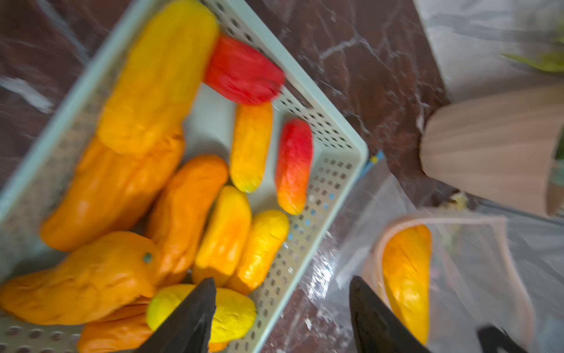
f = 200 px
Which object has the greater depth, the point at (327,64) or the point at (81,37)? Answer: the point at (327,64)
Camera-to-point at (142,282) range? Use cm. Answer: 16.3 cm
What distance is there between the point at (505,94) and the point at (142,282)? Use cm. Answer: 56.8 cm
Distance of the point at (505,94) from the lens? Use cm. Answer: 33.6 cm
